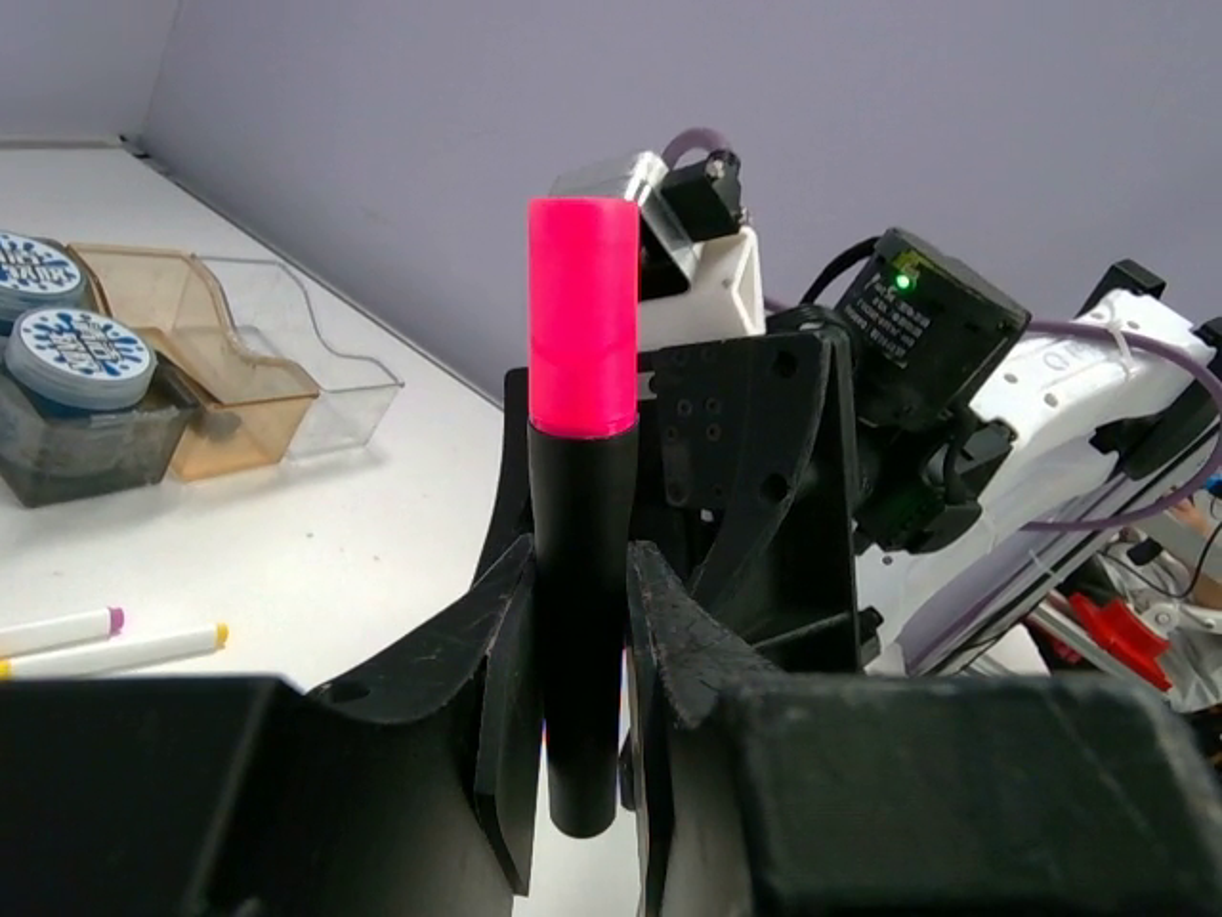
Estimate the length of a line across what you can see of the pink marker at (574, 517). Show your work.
Real size ≈ 1.5 cm
Opposite edges: (533, 517), (629, 517)
Size in pixels = 629 - 533 = 96 px
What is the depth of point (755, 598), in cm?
19.5
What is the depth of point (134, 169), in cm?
71.0
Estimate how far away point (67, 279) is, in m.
0.42
